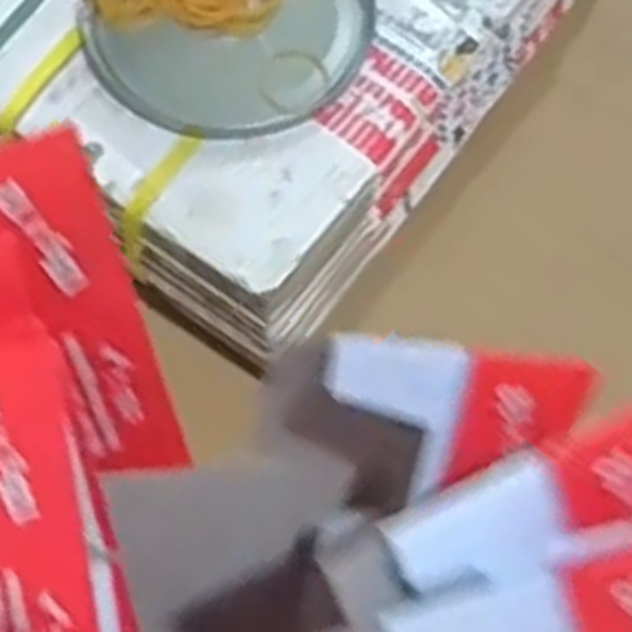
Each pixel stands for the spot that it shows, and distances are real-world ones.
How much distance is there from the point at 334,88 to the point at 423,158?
8.5 centimetres

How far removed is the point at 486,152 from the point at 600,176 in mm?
91

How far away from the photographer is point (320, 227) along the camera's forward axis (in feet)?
2.228

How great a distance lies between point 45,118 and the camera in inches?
27.54

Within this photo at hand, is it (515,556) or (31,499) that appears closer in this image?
(515,556)

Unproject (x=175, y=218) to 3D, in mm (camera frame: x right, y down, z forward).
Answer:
(-77, -53, 671)

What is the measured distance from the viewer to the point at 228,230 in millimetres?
668

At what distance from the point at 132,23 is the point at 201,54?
4.7 cm

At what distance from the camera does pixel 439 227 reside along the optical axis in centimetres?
82.7

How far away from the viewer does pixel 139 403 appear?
0.468 m

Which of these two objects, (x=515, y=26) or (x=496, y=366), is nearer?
(x=496, y=366)

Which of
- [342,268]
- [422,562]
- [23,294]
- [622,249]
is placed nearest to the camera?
[422,562]

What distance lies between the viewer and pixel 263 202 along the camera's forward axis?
2.211 feet

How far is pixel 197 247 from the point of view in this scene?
2.182 ft

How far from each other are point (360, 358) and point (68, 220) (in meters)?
0.106

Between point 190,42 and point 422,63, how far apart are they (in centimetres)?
13.5

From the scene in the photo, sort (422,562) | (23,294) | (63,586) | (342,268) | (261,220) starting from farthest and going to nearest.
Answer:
(342,268), (261,220), (63,586), (23,294), (422,562)

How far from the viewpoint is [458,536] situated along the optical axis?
0.325 m

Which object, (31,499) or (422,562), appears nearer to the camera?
(422,562)

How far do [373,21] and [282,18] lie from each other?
0.054 meters

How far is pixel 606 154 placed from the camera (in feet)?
2.892

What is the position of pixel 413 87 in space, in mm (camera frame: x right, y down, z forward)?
(56, -133, 717)

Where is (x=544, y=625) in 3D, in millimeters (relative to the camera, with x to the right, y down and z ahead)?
(60, 81, 329)
